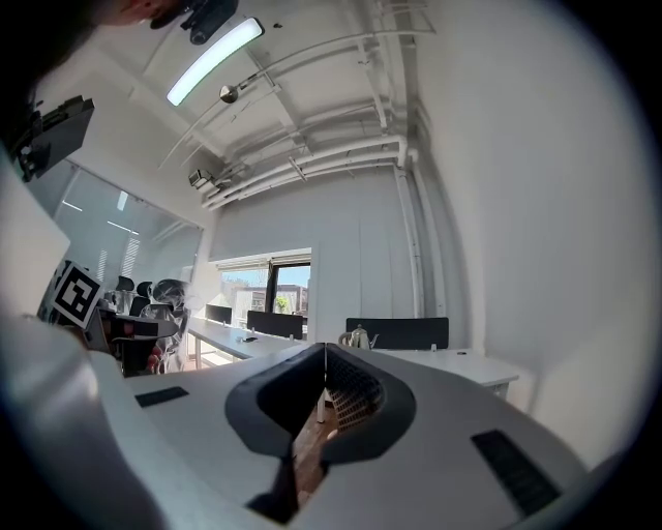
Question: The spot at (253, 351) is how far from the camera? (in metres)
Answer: 0.97m.

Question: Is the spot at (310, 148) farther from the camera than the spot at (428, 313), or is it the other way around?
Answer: The spot at (310, 148).

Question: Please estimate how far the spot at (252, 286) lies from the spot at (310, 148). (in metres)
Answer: 2.33m.

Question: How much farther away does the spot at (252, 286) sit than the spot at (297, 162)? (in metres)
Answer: 0.57m.

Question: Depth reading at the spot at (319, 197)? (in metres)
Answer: 1.94m.

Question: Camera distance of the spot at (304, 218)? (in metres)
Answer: 1.92m.

